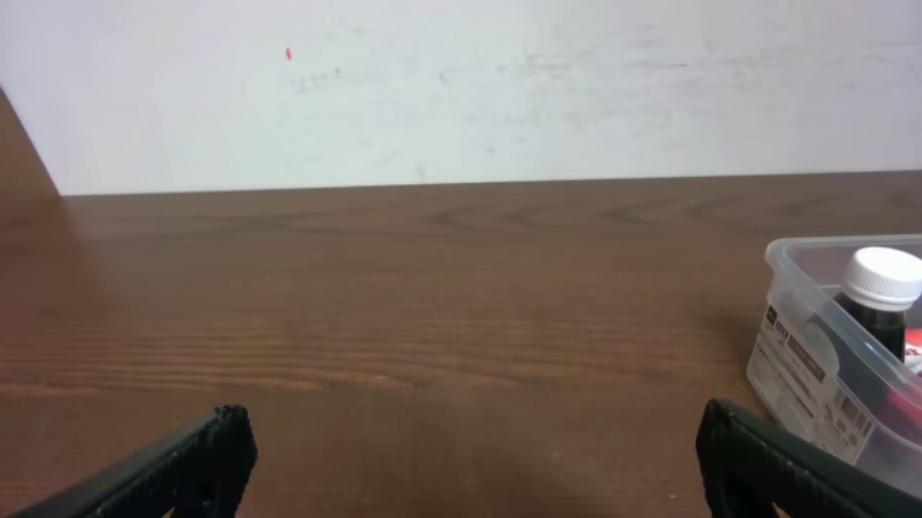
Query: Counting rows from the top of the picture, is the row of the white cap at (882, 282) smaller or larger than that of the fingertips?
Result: The row number is smaller for the white cap at (882, 282).
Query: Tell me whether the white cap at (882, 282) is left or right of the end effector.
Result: Right, I think.
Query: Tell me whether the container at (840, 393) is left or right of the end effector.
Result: Right, I think.
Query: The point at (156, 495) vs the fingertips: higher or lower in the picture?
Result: The point at (156, 495) is lower in the picture.
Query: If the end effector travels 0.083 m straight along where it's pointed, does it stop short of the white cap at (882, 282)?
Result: yes
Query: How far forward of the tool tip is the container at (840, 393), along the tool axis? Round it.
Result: Something like 4 in.
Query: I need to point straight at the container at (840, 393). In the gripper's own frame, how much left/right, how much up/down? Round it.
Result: It's 7 in to the right and 4 in down.
